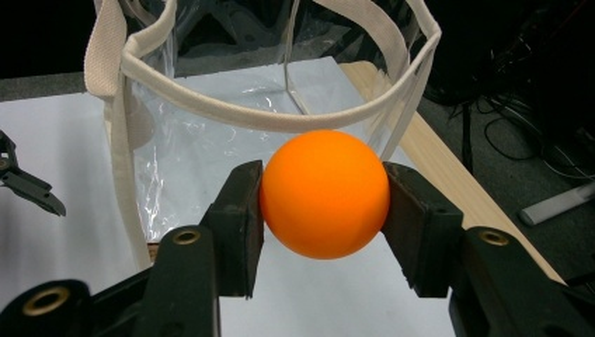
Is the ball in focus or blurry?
in focus
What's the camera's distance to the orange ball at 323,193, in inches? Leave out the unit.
3.0
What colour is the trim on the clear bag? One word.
Cream
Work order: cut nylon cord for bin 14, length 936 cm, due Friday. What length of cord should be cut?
936 cm
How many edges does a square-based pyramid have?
eight edges
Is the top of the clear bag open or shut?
open
